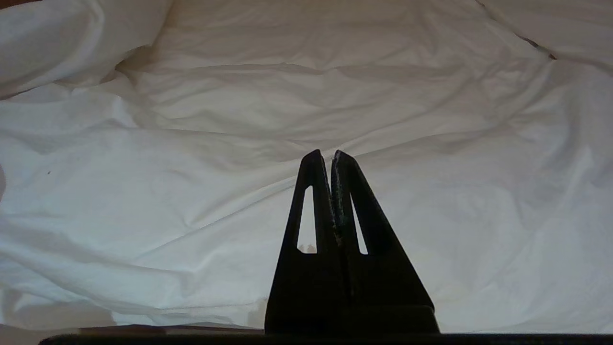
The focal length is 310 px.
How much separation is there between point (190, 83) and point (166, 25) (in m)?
0.38

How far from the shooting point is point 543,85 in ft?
1.77

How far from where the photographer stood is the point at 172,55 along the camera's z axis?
0.68 m

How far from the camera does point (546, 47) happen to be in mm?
641

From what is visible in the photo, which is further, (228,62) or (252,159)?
(228,62)

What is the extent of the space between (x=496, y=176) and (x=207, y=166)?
350 mm

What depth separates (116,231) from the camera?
0.33 metres

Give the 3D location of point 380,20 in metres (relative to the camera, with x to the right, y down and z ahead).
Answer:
(0.203, -0.410, 0.836)

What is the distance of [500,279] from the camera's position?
0.34m

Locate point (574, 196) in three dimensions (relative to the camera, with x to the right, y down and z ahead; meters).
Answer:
(0.323, 0.030, 0.365)

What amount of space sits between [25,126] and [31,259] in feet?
0.54

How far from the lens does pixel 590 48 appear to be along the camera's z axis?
57.1 cm

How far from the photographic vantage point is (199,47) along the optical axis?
719mm

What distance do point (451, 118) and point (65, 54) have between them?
1.908 ft

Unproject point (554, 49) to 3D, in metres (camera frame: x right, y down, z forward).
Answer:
(0.506, -0.248, 0.621)

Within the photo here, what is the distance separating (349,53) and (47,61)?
531mm

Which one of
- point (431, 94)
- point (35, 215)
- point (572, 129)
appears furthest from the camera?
point (431, 94)

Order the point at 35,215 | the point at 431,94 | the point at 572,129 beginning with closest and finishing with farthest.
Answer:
the point at 35,215, the point at 572,129, the point at 431,94

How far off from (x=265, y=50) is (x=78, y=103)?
39.6 cm

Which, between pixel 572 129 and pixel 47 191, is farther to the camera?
pixel 572 129

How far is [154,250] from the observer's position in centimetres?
32.5

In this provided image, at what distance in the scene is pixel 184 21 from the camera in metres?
0.85
